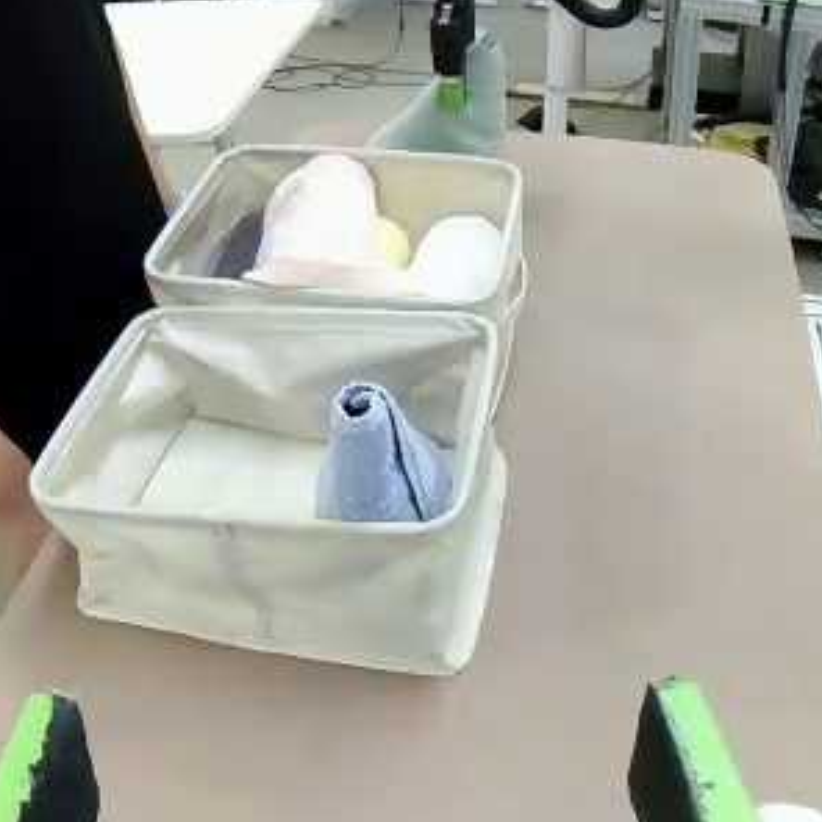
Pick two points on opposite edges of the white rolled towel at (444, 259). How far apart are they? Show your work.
Real size ≈ 8.0 cm
Endpoints: (412, 259), (504, 259)
Size in pixels = 504 − 412 = 92 px
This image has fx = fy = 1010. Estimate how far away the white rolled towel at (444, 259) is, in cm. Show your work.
Depth = focal length × real size ÷ size in pixels = 1010 × 8.0 ÷ 92 = 87.8 cm
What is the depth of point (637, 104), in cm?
313.9
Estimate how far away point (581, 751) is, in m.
0.59
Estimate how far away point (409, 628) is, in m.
0.61
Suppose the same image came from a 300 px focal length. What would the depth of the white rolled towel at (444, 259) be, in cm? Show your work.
Depth = focal length × real size ÷ size in pixels = 300 × 8.0 ÷ 92 = 26.1 cm
